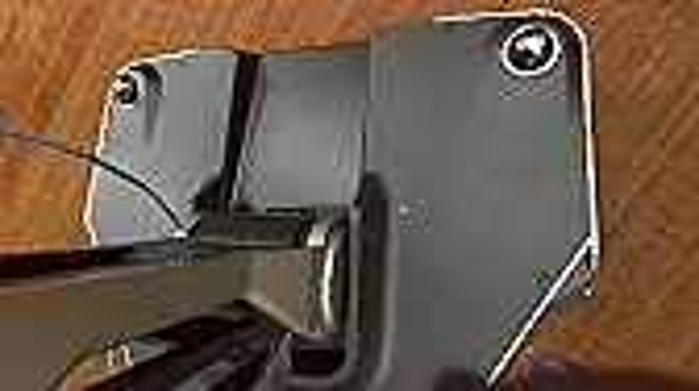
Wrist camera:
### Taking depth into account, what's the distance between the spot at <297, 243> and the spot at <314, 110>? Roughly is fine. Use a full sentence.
Going straight from the spot at <297, 243> to the spot at <314, 110> covers 229 millimetres.

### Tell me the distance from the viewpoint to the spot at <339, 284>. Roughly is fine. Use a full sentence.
In this image, the depth of the spot at <339, 284> is roughly 350 millimetres.

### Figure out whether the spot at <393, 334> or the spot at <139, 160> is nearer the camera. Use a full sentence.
Of the spot at <393, 334> and the spot at <139, 160>, the one nearer the lens is the spot at <393, 334>.

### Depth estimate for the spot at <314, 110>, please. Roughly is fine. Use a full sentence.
The spot at <314, 110> sits 503 millimetres from the camera.

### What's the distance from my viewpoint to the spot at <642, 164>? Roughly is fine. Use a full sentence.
Looking through the camera, the spot at <642, 164> is about 585 millimetres away.

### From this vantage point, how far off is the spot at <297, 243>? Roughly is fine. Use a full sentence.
The spot at <297, 243> has a depth from the camera of 337 millimetres.

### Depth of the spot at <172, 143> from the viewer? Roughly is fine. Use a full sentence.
The depth of the spot at <172, 143> is 525 millimetres.

